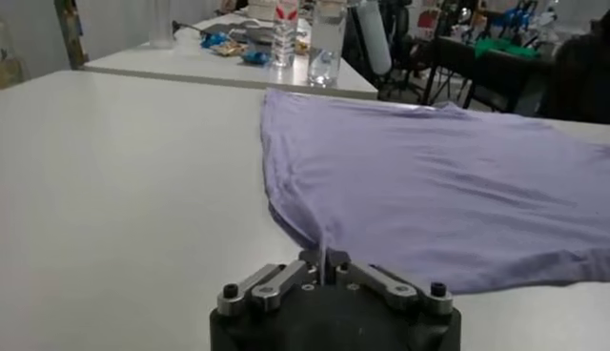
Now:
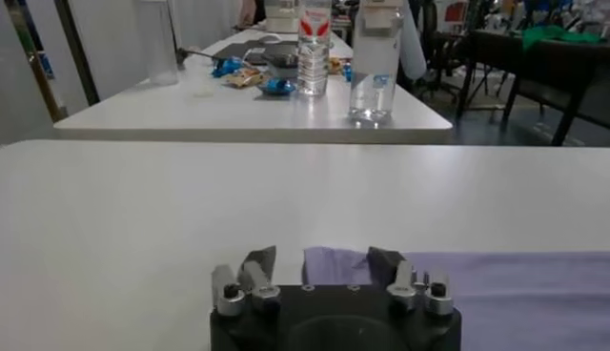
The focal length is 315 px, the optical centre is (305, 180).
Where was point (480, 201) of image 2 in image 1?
[375, 125]
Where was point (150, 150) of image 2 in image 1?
[161, 84]
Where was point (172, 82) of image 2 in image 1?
[168, 47]
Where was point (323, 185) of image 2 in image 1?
[280, 110]
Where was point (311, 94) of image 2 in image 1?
[281, 66]
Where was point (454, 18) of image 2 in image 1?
[426, 25]
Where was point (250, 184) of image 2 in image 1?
[233, 106]
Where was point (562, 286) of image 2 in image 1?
[398, 154]
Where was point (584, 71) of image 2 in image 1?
[519, 79]
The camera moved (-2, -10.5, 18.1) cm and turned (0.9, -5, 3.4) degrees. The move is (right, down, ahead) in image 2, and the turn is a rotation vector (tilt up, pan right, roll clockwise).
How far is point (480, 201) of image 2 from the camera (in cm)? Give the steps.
Same point in image 1: (375, 125)
Lens distortion: small
With the camera's turn undone = (375, 125) rotated by (-0.9, 5, -3.4) degrees = (401, 124)
Disparity in x = 401 - 480 = -79 px
Pixels from centre = 401 - 305 = 96 px
Depth = (focal length × move right - pixels from centre × move ahead) / disparity = (315 × (-2) - 96 × 18.1) / (-79) = (-630 - 1737.6) / (-79) = -2367.6 / (-79) = 30.0 cm
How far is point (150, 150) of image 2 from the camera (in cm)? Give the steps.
Same point in image 1: (161, 84)
Lens distortion: small
With the camera's turn undone = (161, 84) rotated by (-0.9, 5, -3.4) degrees = (189, 100)
Disparity in y = 100 - 150 = -50 px
Pixels from centre = 100 - 180 = -80 px
Depth = (focal length × move down - pixels from centre × move ahead) / disparity = (315 × (-10.5) - (-80) × 18.1) / (-50) = (-3307.5 - (-1448)) / (-50) = -1859.5 / (-50) = 37.2 cm
